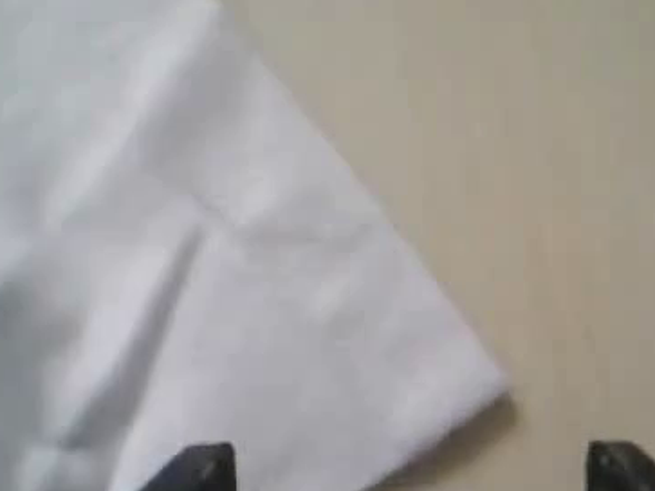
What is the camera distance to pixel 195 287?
0.483ft

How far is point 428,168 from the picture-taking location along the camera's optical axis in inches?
5.73

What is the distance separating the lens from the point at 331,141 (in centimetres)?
14.7

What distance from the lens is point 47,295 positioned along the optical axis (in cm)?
14.8

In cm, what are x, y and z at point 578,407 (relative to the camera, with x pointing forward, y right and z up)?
(14.0, 4.0, -2.6)

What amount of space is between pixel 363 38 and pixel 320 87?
1.1cm

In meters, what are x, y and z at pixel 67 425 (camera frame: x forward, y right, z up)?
(0.143, -0.040, -0.028)

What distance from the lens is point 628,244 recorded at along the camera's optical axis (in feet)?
0.464

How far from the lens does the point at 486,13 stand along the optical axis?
0.482 ft

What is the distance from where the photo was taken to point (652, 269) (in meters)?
0.141

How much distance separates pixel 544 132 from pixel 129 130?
68 mm

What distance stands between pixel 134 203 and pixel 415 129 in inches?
1.87

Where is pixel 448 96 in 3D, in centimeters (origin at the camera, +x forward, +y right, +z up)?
(14.6, 2.0, 2.5)

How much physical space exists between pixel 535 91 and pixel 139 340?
76 millimetres

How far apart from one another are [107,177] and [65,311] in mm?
23

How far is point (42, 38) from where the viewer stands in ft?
0.496

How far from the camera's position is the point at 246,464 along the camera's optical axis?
0.471 ft

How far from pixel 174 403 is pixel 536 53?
8.2cm
